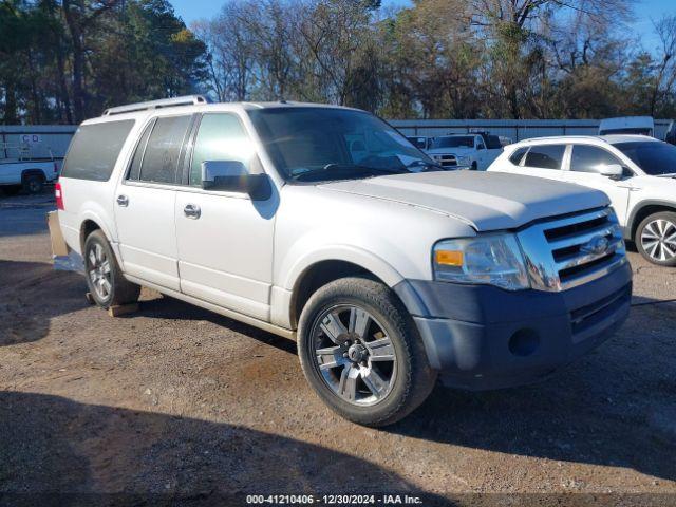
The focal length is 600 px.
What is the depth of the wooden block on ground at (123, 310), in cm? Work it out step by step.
Opposite edges: (107, 312), (138, 308)
Real span ≈ 30.2 cm
Apparent span = √((138 − 107)² + (312 − 308)²) = 31 px
Depth = focal length × real span / apparent span = 600 × 30.2 / 31 = 584.5 cm
